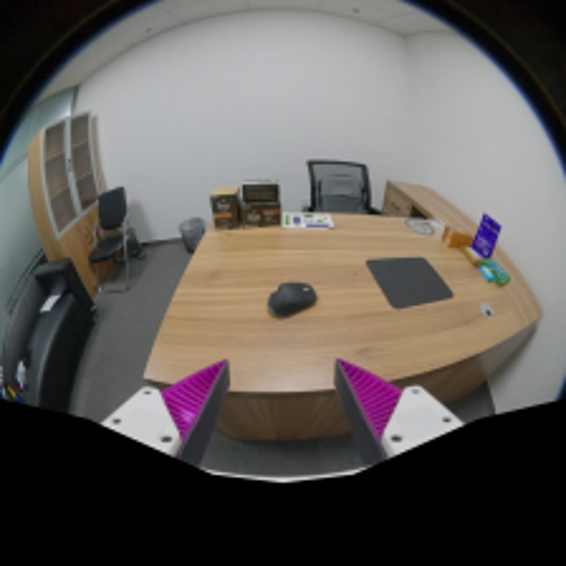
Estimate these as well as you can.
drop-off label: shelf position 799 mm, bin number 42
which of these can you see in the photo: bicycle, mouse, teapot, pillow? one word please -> mouse
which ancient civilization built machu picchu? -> the inca
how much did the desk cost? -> i can't tell the price of the desk from a photo.
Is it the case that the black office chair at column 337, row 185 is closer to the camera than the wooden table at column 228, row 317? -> no
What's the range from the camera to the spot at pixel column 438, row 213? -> 104.3 cm
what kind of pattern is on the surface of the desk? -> it has a light brown wood grain pattern.
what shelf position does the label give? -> 799 mm
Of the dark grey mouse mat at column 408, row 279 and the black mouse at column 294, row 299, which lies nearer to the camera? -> the black mouse
